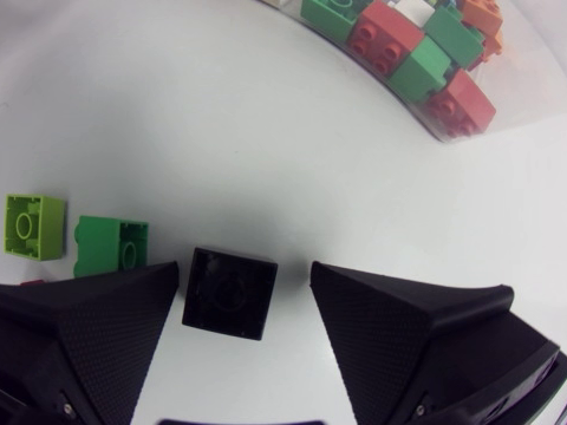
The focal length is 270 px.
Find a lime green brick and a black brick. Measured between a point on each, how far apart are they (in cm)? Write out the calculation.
Lime green brick: at (36, 224), depth ≈ 10.4 cm
Black brick: at (229, 291), depth ≈ 9.7 cm
Difference in the image plane ≈ 10.2 cm
Depth difference = 10.4 - 9.7 = 0.7 cm
Straight-line distance = sqrt(difference in the image plane^2 + depth difference^2) = sqrt(10.2^2 + 0.7^2) = 10.2 cm
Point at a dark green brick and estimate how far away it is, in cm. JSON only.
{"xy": [113, 247], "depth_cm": 8.9}
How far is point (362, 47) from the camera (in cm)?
11.6
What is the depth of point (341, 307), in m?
0.081
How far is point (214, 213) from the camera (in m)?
0.122
